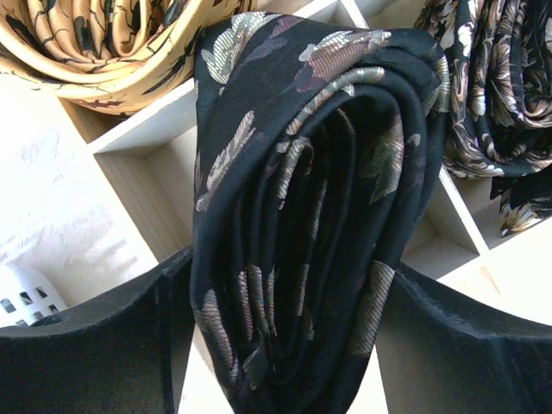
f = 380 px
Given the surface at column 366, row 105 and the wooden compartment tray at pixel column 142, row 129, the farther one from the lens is the wooden compartment tray at pixel column 142, row 129.
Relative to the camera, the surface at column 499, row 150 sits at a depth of 0.129 m.
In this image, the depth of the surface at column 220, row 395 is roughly 0.200 m.
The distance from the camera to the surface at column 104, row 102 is 0.123 m.
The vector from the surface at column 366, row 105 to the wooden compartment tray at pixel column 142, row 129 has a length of 0.092 m.
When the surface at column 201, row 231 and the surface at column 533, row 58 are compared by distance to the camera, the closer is the surface at column 201, row 231.
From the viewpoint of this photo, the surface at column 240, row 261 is 0.091 m away.
